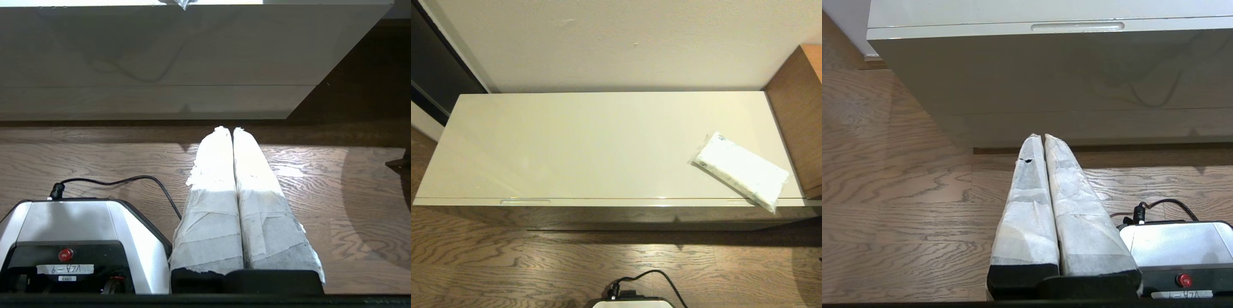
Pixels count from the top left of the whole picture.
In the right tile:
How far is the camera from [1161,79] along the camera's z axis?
1.619 feet

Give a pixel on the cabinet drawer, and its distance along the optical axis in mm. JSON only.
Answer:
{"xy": [1078, 64], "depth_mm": 441}

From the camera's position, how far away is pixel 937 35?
1.200ft

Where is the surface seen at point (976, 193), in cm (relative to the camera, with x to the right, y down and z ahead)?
(-17.5, 13.5, 92.3)

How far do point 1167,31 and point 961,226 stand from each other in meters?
0.767

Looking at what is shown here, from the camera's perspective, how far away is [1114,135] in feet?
2.552

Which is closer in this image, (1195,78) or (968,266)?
(1195,78)

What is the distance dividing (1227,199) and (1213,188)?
0.054 m

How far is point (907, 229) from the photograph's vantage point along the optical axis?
34.95 inches

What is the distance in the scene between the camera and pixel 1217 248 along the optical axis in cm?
63.7

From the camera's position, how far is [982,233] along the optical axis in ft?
2.920

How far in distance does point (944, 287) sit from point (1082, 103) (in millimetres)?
691

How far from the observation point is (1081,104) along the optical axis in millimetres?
582

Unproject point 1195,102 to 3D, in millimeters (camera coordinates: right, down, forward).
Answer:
(350, -107, 593)

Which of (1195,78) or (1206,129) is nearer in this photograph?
(1195,78)

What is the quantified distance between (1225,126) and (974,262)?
810mm

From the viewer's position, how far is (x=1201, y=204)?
0.920m
